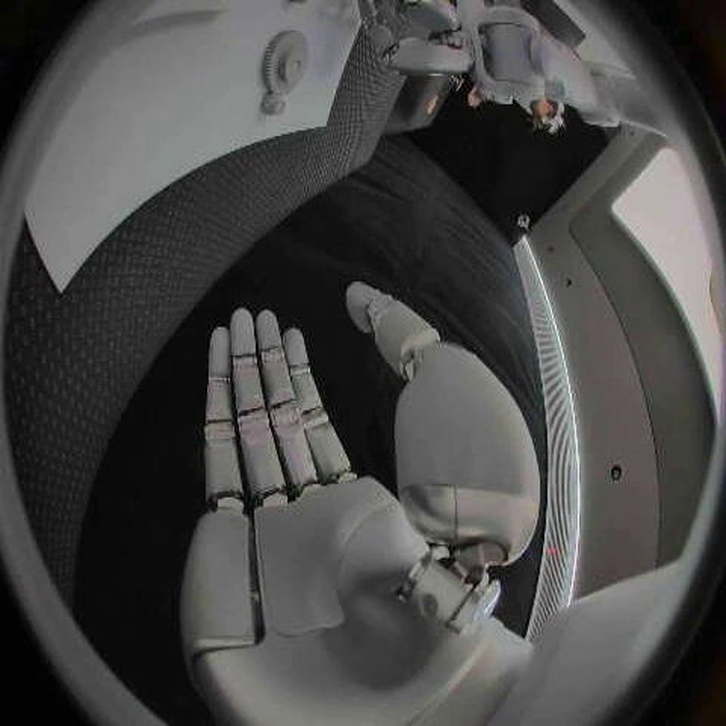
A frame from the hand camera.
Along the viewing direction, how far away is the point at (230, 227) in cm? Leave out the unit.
21.5
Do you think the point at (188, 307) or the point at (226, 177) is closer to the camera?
point at (226, 177)
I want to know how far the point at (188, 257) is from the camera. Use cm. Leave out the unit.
16.9
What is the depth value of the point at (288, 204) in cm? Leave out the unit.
33.1
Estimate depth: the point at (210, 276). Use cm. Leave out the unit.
22.6
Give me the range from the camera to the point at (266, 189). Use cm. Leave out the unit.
24.2
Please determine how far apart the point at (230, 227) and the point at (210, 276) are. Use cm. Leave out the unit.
6.0
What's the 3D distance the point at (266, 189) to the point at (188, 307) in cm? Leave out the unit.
17.6
